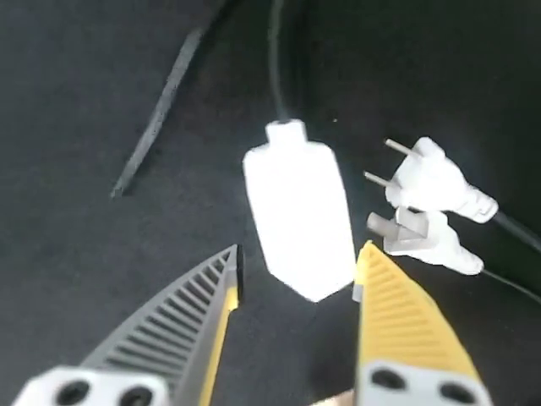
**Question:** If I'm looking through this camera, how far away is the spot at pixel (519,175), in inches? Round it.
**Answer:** 6 inches.

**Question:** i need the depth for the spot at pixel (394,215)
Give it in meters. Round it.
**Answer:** 0.14 meters.

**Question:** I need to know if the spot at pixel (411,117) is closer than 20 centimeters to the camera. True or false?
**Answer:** True.

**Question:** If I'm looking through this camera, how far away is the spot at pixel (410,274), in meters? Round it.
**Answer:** 0.16 meters.

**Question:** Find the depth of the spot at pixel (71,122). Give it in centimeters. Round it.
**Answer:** 13 centimeters.

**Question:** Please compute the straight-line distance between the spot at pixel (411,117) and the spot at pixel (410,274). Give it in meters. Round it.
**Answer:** 0.07 meters.

